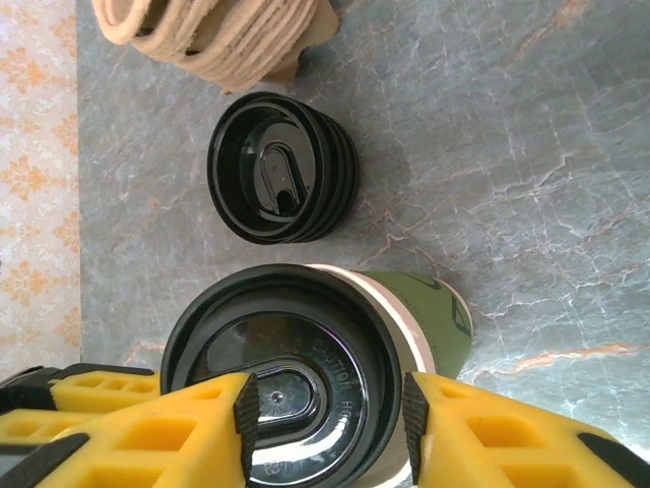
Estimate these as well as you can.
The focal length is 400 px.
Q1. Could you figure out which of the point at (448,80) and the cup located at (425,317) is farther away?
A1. The point at (448,80) is deeper.

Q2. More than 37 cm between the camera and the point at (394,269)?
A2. No.

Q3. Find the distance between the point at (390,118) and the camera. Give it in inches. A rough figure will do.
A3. Approximately 10 in.

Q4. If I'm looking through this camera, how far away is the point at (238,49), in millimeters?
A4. Its depth is about 220 mm.

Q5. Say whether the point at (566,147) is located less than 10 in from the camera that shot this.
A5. Yes.

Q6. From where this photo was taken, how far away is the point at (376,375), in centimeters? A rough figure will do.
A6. The point at (376,375) sits about 12 cm away.

